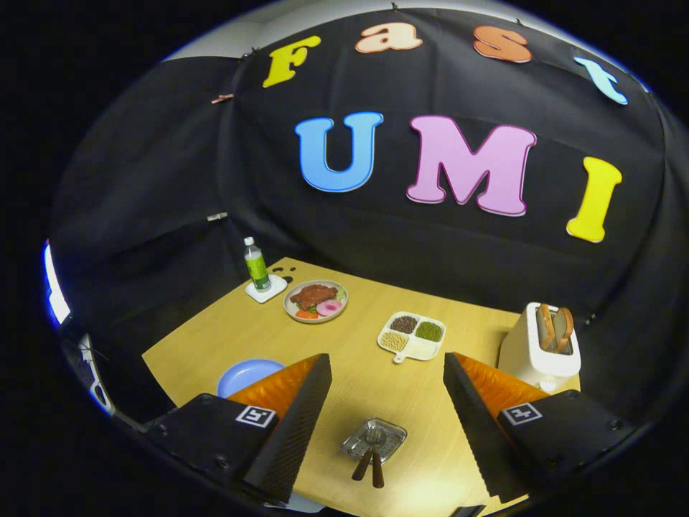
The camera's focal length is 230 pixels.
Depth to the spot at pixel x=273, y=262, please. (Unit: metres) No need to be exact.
Maybe 1.17 metres.
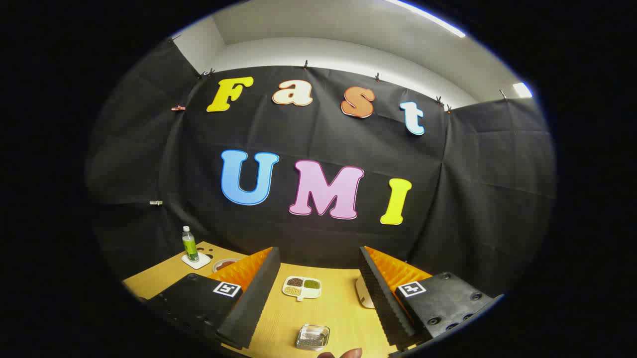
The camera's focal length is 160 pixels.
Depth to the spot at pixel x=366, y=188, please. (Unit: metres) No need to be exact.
Maybe 0.80 metres.
